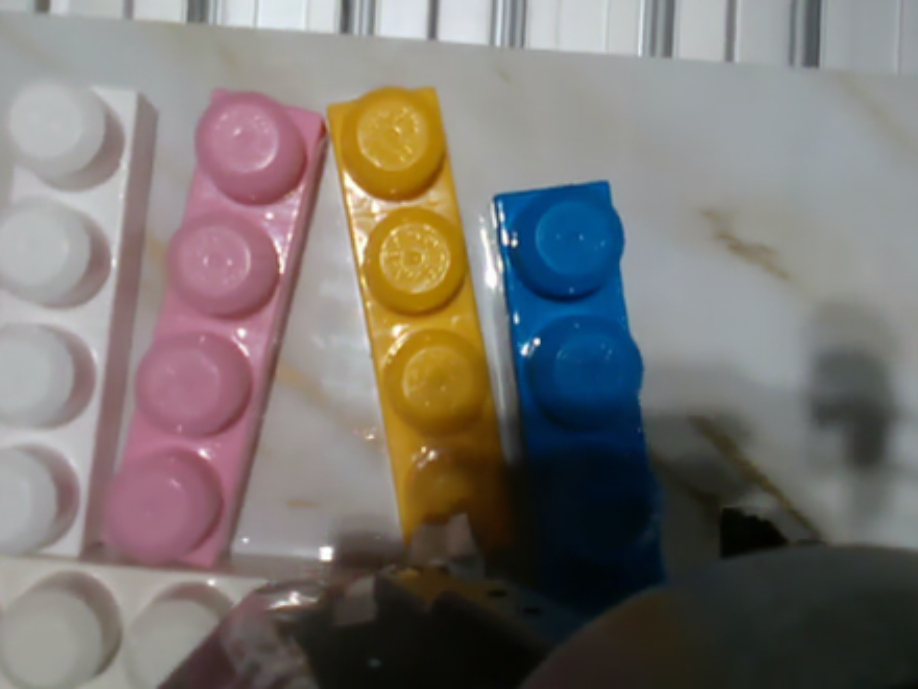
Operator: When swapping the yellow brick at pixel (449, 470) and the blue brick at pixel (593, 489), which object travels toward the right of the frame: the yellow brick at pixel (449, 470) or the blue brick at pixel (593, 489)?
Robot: the yellow brick
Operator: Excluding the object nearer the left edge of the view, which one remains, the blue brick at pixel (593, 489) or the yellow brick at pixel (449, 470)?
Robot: the blue brick
